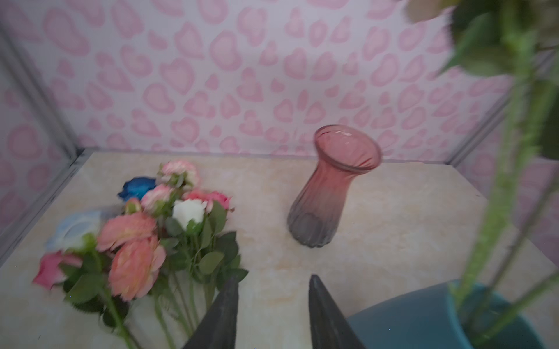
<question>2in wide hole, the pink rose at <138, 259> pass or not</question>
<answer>nope</answer>
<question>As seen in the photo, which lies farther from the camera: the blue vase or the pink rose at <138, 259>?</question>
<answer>pink rose</answer>
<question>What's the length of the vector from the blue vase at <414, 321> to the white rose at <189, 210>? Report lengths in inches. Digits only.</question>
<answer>12</answer>
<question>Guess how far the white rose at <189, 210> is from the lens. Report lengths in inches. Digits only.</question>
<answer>13</answer>
